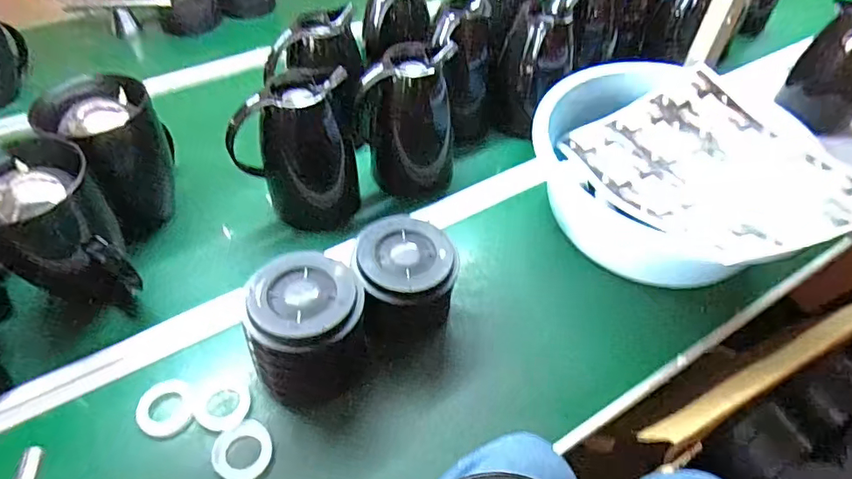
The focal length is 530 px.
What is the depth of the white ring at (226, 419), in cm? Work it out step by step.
Endpoints: (195, 405), (251, 405)
Actual size ≈ 6.1 cm
Apparent size = 251 − 195 = 56 px
Distance = focal length × actual size / apparent size = 530 × 6.1 / 56 = 57.7 cm
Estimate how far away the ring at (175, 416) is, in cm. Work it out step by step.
Endpoints: (164, 381), (164, 439)
Actual size ≈ 6.3 cm
Apparent size = 439 − 381 = 58 px
Distance = focal length × actual size / apparent size = 530 × 6.3 / 58 = 57.6 cm
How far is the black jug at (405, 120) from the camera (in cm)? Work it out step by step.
Endpoints: (409, 41), (404, 199)
Actual size ≈ 23.0 cm
Apparent size = √((409 − 404)² + (199 − 41)²) = 158 px
Distance = focal length × actual size / apparent size = 530 × 23.0 / 158 = 77.2 cm
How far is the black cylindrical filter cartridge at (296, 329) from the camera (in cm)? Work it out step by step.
Endpoints: (304, 250), (304, 408)
Actual size ≈ 17.2 cm
Apparent size = 408 − 250 = 158 px
Distance = focal length × actual size / apparent size = 530 × 17.2 / 158 = 57.7 cm
